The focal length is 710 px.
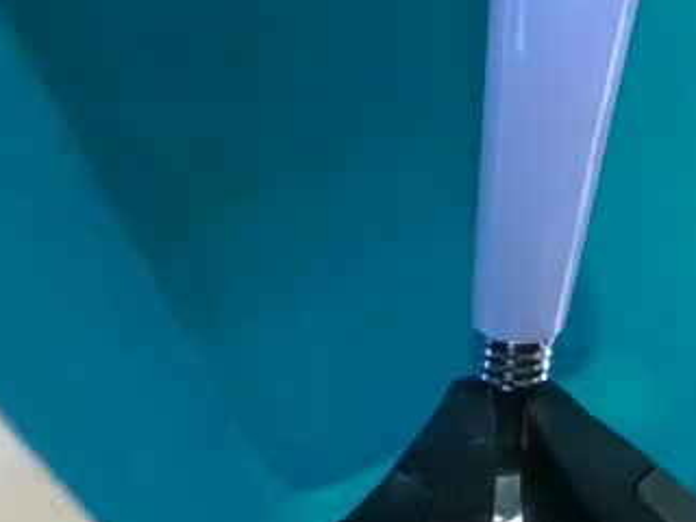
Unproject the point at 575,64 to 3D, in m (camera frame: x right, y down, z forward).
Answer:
(0.025, -0.022, 0.077)

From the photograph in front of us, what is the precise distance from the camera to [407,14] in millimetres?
151

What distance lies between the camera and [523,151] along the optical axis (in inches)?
3.23

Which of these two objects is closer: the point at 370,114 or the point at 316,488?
the point at 370,114

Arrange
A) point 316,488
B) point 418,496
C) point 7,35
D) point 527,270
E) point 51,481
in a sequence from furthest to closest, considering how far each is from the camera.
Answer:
point 316,488
point 51,481
point 7,35
point 527,270
point 418,496

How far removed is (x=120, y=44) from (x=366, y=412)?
4.56 inches

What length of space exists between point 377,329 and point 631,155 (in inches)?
3.26

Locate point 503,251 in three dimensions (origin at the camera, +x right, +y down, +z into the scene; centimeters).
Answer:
(2.0, -0.1, 8.9)

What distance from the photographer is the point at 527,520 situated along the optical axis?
0.08m

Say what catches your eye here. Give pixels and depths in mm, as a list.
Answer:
- lilac-handled spoon [553, 133]: 81 mm

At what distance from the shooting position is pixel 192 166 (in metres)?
0.16

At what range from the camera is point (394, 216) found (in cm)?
17.6

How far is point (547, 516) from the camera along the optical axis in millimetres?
74

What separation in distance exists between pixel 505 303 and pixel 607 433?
0.02 m

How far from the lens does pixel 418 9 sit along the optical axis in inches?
5.95

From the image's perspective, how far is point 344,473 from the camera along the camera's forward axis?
0.701 ft

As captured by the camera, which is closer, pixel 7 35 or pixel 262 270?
pixel 7 35

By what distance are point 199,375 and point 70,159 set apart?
0.06 meters
